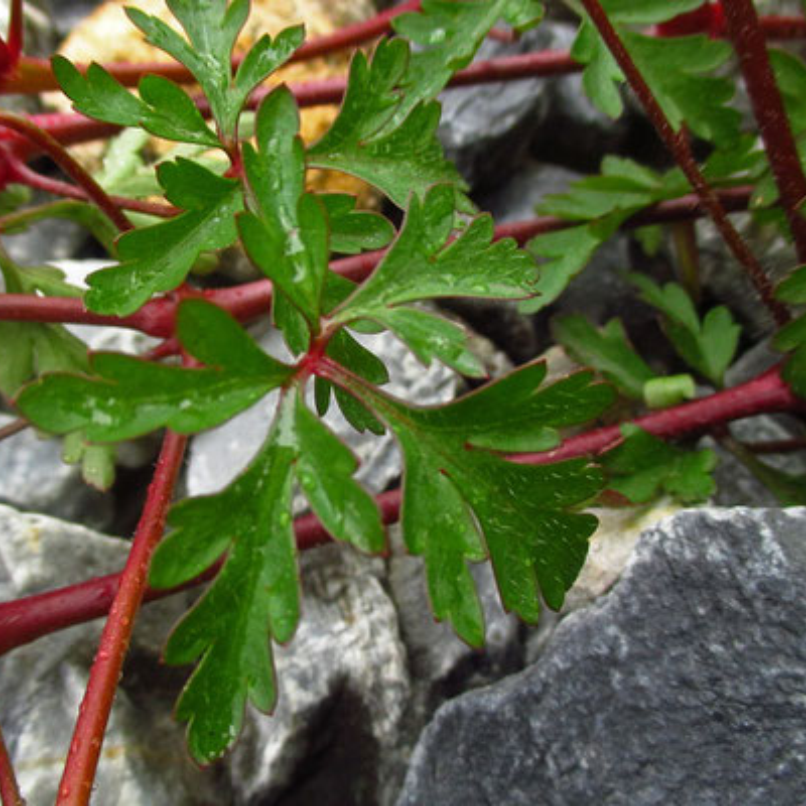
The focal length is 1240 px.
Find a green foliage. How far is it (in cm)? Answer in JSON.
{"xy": [254, 571], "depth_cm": 7.5}
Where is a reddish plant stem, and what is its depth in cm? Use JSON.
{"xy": [162, 309], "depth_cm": 9.5}
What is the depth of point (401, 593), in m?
0.12
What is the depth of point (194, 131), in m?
0.09
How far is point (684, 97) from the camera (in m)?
0.10
